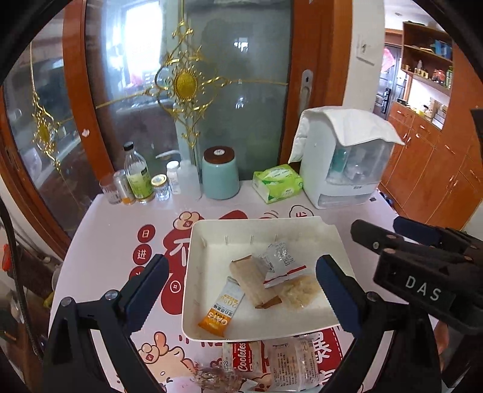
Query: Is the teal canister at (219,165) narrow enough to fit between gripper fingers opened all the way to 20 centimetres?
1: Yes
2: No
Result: 1
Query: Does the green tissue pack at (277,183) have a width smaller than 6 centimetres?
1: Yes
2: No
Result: 2
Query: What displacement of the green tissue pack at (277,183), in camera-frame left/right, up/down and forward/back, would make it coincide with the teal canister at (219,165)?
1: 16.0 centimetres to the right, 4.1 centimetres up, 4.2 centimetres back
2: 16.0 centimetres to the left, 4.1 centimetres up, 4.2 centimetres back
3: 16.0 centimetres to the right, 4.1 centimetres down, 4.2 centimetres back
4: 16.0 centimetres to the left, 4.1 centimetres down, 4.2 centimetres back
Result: 2
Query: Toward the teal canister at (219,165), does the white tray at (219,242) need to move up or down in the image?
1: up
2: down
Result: 1
